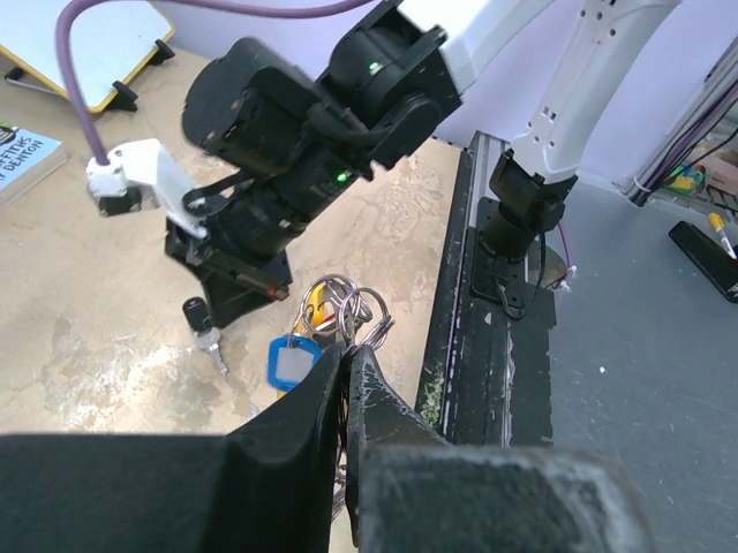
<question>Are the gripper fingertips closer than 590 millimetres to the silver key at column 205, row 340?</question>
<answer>Yes</answer>
